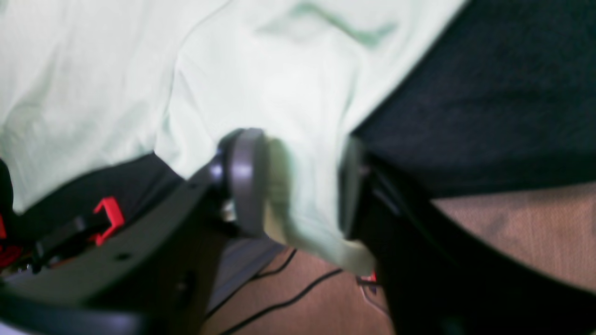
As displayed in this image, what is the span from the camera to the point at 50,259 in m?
0.233

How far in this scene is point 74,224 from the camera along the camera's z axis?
0.751 ft
